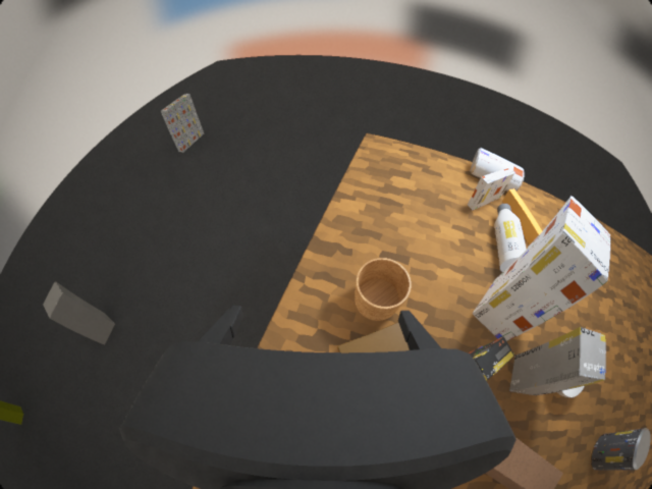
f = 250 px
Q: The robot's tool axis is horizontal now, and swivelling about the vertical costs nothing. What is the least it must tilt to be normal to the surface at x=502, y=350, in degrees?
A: 90 degrees.
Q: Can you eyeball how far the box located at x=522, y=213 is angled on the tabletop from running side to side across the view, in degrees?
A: 81 degrees.
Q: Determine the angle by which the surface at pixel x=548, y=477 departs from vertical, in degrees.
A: 90 degrees.
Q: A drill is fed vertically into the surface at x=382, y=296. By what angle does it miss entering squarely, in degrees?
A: 0 degrees.
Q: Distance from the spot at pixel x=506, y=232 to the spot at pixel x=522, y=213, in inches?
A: 4 inches.
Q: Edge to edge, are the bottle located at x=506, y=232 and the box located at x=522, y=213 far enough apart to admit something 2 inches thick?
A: No.
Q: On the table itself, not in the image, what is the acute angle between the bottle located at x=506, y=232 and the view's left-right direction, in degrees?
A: 74 degrees.
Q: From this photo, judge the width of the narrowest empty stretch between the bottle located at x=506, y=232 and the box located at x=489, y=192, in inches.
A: 1 inch.
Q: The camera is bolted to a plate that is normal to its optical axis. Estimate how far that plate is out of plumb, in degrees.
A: 56 degrees.
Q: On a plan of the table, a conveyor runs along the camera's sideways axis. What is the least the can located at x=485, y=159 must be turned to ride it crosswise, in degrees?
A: 57 degrees.
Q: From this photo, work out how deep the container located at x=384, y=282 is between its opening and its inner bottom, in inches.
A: 2 inches.
